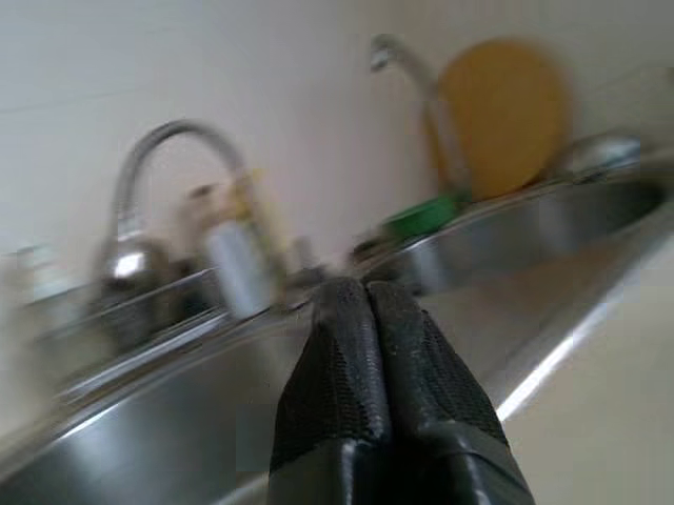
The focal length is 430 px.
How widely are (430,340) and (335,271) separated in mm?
636

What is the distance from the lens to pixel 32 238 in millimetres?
501

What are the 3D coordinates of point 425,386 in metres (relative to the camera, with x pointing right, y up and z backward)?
(0.013, -0.020, -0.063)

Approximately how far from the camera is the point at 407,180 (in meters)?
0.846

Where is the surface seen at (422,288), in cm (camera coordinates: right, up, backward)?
(13.2, -6.0, -67.6)

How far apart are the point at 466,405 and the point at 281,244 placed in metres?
0.610

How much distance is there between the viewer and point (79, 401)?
45.1 centimetres

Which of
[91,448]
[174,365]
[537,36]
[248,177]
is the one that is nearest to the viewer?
[91,448]

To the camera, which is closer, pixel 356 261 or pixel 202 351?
pixel 202 351

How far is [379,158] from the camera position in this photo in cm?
82.2

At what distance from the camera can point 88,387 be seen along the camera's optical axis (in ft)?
1.502

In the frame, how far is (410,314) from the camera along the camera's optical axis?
78mm

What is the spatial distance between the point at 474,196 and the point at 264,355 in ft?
1.770

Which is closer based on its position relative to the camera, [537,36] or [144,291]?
[144,291]

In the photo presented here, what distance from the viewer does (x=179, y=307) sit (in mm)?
523

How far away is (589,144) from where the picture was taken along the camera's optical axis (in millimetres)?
656

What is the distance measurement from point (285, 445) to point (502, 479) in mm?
30

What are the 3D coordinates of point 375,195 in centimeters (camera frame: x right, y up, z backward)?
(6.8, 10.4, -80.4)

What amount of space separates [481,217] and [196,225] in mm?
455

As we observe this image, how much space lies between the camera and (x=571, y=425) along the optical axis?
0.117 m

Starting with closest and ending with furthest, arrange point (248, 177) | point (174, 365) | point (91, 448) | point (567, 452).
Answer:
point (567, 452)
point (91, 448)
point (174, 365)
point (248, 177)

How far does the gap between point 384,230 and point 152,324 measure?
0.435m
